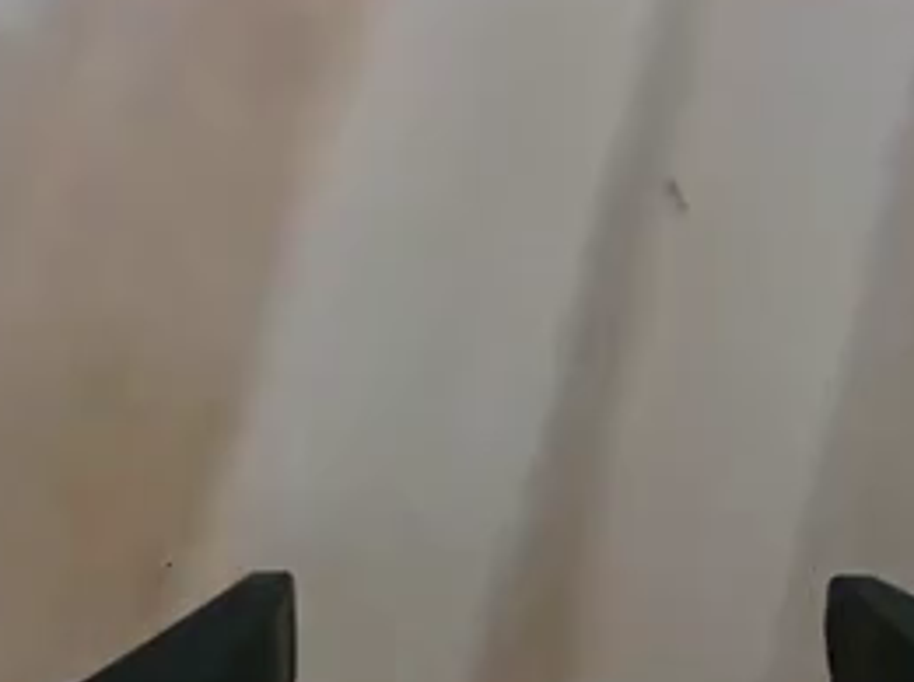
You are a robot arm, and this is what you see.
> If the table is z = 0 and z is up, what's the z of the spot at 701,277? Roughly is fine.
0.00 metres
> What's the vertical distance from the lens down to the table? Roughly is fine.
0.17 metres
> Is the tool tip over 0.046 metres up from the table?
yes
